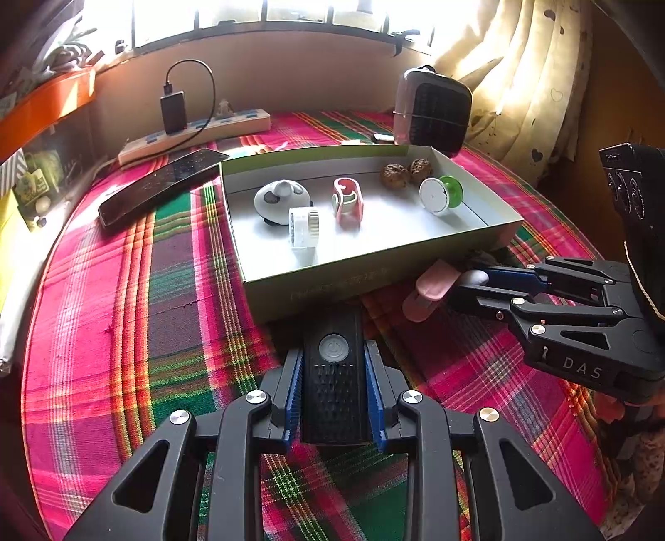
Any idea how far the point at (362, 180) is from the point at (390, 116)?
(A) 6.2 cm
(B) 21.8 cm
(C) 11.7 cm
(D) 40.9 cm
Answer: (D) 40.9 cm
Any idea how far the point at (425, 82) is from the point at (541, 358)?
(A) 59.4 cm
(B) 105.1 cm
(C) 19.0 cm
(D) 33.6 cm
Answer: (D) 33.6 cm
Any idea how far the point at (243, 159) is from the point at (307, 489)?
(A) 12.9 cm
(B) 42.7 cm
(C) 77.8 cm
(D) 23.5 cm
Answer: (D) 23.5 cm
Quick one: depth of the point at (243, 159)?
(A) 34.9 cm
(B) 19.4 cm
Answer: (B) 19.4 cm
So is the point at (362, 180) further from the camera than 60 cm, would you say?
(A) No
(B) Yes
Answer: (A) No
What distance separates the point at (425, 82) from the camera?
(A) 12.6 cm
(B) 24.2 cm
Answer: (B) 24.2 cm
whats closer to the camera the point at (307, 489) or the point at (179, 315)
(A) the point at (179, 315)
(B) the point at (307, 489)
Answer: (B) the point at (307, 489)
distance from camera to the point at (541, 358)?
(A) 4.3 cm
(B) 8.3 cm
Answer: (B) 8.3 cm
